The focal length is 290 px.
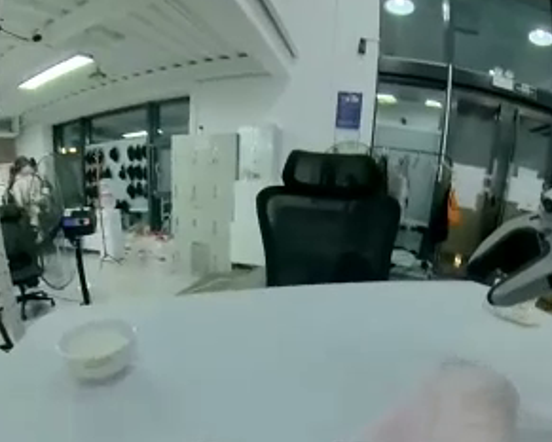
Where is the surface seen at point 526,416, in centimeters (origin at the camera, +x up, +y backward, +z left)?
(-22.4, -23.5, -32.6)

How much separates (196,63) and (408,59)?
2.820 meters

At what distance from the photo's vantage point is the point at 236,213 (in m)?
3.676

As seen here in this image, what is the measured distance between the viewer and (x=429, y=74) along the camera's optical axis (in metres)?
3.505

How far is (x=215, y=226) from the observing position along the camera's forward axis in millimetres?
3763

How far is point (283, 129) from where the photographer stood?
12.500ft

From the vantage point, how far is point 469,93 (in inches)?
135.43

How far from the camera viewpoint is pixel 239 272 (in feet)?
11.875

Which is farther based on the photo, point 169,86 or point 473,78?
point 169,86

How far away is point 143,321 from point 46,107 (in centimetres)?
607.4

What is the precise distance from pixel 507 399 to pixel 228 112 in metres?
4.200

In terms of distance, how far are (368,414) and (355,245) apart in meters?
0.791

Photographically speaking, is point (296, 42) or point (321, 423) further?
point (296, 42)

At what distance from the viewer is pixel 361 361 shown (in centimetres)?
36.0

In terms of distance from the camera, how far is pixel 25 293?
2488mm

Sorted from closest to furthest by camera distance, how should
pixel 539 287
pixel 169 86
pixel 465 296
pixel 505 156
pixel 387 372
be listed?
1. pixel 539 287
2. pixel 387 372
3. pixel 465 296
4. pixel 505 156
5. pixel 169 86

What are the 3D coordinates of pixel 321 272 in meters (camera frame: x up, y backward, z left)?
(-0.178, -1.000, -0.162)
